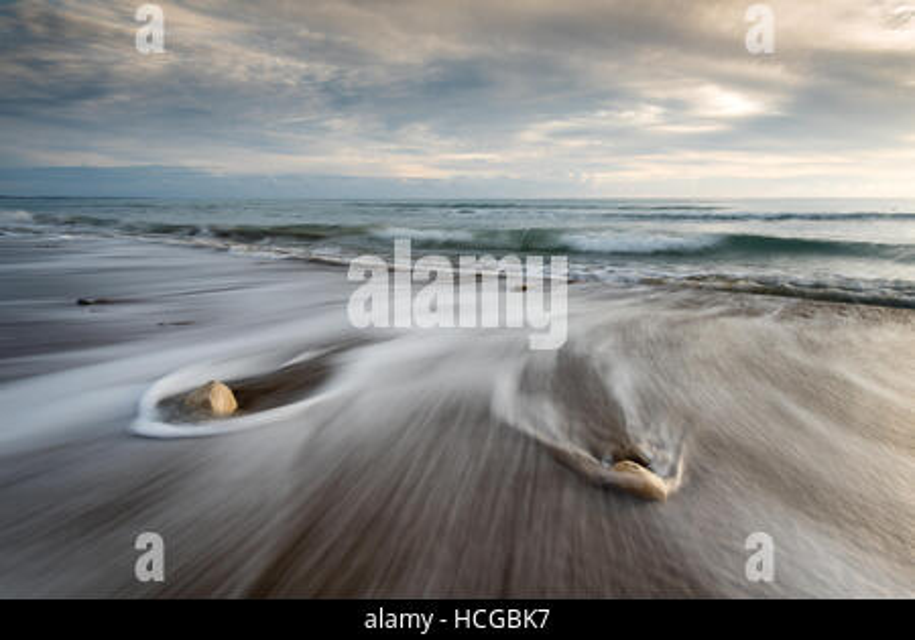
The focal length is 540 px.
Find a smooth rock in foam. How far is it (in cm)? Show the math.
Position in the image: (212, 399)
Endpoints: (186, 397), (236, 403)
Apparent size = √((236 − 186)² + (403 − 397)²) = 50 px
Real size ≈ 20.0 cm
Distance from the camera = focal length × real size / apparent size = 540 × 20.0 / 50 = 216.0 cm
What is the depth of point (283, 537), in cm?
160.3
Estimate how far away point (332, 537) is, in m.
1.60
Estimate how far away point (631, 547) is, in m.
1.58
